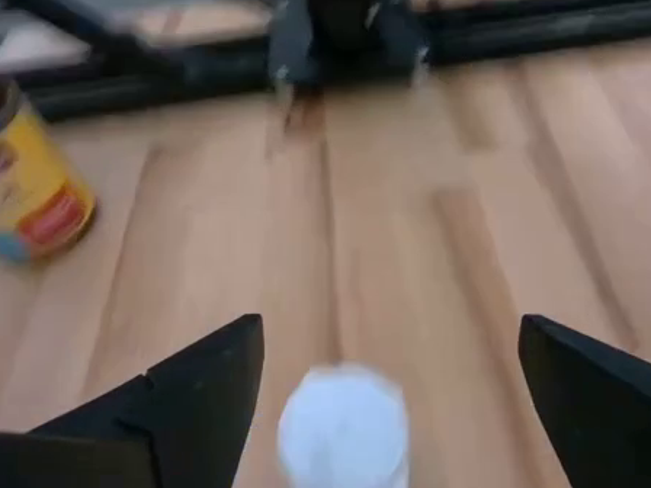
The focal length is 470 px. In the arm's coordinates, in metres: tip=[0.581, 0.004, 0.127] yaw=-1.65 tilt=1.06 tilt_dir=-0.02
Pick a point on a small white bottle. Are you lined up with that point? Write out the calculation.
Small white bottle: pixel (345, 416)
Where the gripper would land if it went straight down: (402, 401)
Error right in the picture ~ -0.018 m
Error up in the picture ~ -0.003 m
Picture right, in the arm's axes = (cos(yaw), sin(yaw)) = (cos(-1.65), sin(-1.65)) = (-0.079, -0.997)
Picture up, in the arm's axes = (-sin(yaw), cos(yaw)) = (0.997, -0.079)
Move = error right * picture right + error up * picture up = -0.018 * (-0.079, -0.997) + (-0.003) * (0.997, -0.079) = (-0.002, 0.018) m
Goal = tip + move = (0.581, 0.004) + (-0.002, 0.018) = (0.579, 0.022) m
Distance to move = sqrt((-0.002)**2 + 0.018**2) = 0.018 m
Lined up (within 0.02 m)? 0.018 < 0.02, so yes
